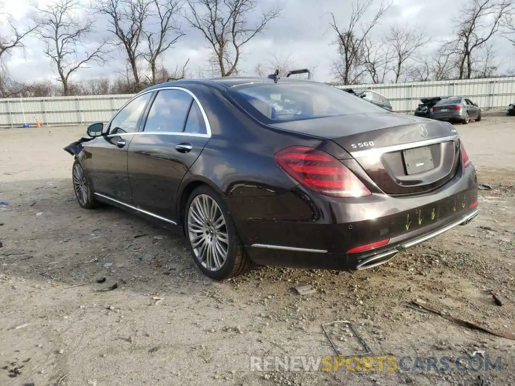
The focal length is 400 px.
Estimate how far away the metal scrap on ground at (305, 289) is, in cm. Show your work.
Edges: (296, 292), (315, 288)
True size ≈ 13.8 cm
Apparent size = √((315 − 296)² + (292 − 288)²) = 19 px
Depth = focal length × true size / apparent size = 400 × 13.8 / 19 = 290.5 cm
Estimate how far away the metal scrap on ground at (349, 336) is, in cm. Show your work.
Edges: (322, 324), (372, 353)
True size ≈ 34.1 cm
Apparent size = √((372 − 322)² + (353 − 324)²) = 58 px
Depth = focal length × true size / apparent size = 400 × 34.1 / 58 = 235.2 cm
